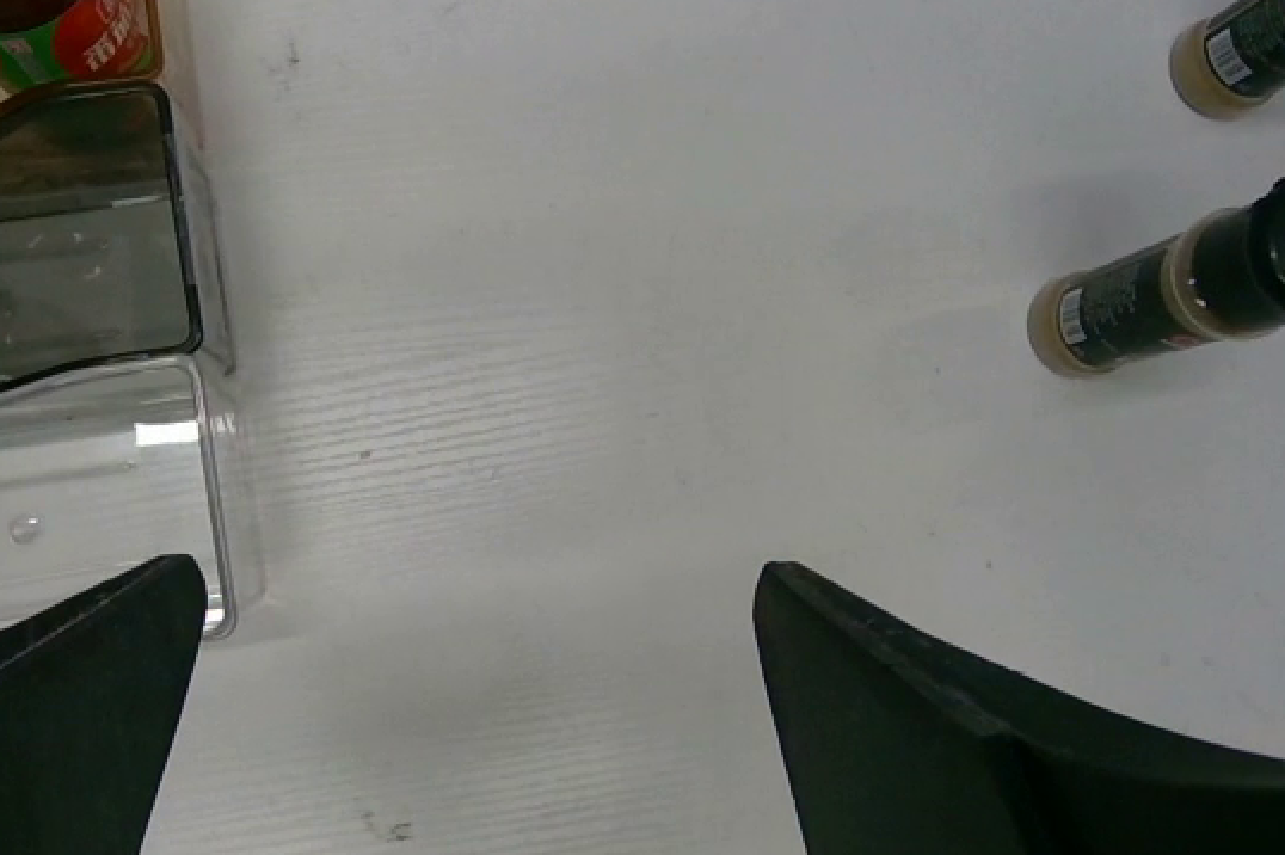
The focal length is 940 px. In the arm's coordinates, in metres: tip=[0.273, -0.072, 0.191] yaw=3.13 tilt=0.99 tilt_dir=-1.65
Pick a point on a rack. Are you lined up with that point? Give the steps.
Rack: at (201, 361)
Going straight down, the gripper lands at: (443, 574)
Gap right in the image ≈ -0.073 m
Gap up in the image ≈ 0.060 m
Image right, in the arm's axes = (cos(yaw), sin(yaw)) = (cos(3.13), sin(3.13)) = (-1.000, 0.012)
Image up, in the arm's axes = (-sin(yaw), cos(yaw)) = (-0.012, -1.000)
Move = gap right * image right + gap up * image up = -0.073 * (-1.000, 0.012) + 0.060 * (-0.012, -1.000) = (0.072, -0.061) m
New position = tip + move = (0.273, -0.072) + (0.072, -0.061) = (0.345, -0.133) m
Length of the move = sqrt(0.072^2 + (-0.061)^2) = 0.094 m
Lined up (within 0.02 m)? 0.094 >= 0.02, so no
